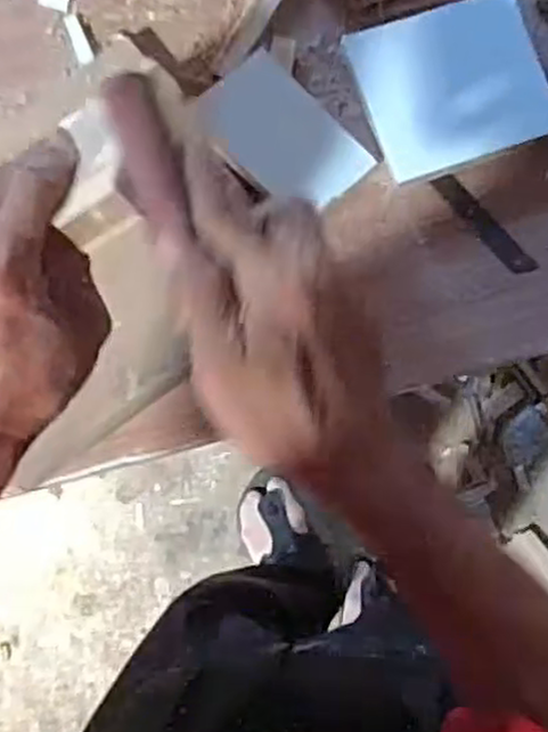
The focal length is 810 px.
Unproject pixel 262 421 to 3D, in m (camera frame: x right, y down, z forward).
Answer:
(-0.002, 0.022, 0.315)

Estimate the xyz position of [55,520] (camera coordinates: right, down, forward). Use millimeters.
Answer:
(-321, 240, 1322)

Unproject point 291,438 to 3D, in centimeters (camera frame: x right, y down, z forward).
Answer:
(0.8, 2.8, 31.5)

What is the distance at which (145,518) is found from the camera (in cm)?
131.6

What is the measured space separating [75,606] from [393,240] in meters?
0.942

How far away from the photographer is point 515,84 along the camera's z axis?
565mm

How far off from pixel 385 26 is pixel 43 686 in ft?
3.641

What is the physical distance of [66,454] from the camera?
1.860ft

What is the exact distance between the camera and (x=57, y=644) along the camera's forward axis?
130.7 centimetres

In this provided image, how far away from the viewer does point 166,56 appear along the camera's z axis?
609 mm

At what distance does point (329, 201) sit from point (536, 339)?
17.5cm

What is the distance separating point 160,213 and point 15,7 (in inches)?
14.17

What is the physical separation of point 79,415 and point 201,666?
0.180 m

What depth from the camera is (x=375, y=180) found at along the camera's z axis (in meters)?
0.573

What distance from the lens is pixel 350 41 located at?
581mm

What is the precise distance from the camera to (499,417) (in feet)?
4.146

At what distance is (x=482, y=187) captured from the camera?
0.575m
